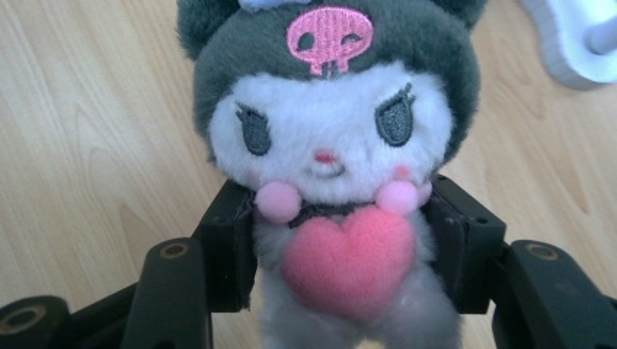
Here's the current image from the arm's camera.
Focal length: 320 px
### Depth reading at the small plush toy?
Approx. 7 centimetres

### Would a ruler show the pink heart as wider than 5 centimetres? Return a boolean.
False

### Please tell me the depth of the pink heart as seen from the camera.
Approx. 7 centimetres

